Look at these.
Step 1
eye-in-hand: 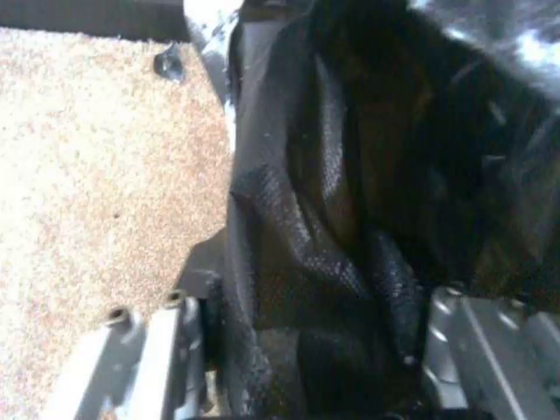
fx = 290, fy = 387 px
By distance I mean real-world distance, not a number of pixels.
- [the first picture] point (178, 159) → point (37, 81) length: 19.6 cm
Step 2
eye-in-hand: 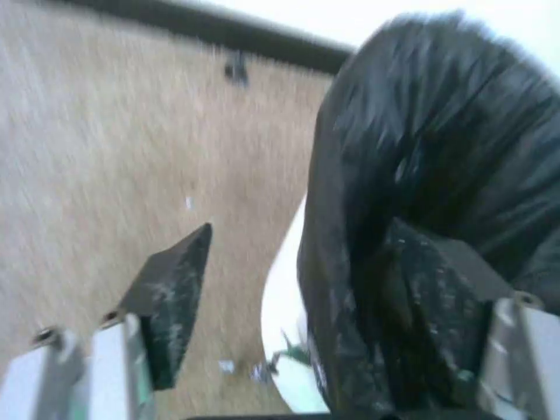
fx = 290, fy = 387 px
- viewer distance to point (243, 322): 37.9 cm
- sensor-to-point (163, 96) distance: 43.9 cm
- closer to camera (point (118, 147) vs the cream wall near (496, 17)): point (118, 147)
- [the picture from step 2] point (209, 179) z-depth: 42.2 cm
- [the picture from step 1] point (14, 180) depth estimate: 33.5 cm
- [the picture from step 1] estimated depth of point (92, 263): 32.8 cm
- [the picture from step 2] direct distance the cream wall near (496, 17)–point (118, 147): 61.6 cm
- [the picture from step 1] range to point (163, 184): 36.6 cm
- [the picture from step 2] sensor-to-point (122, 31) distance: 44.9 cm
